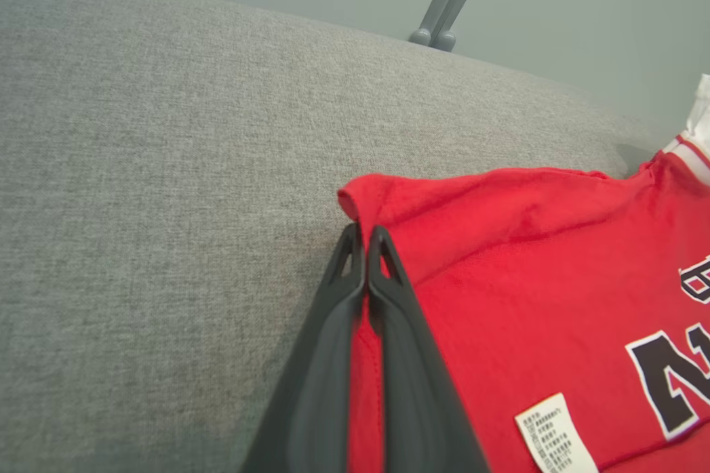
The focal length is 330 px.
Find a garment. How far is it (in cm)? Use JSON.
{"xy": [567, 263], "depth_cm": 17.0}
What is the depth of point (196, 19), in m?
0.190
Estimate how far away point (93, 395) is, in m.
0.089
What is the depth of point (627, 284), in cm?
17.7
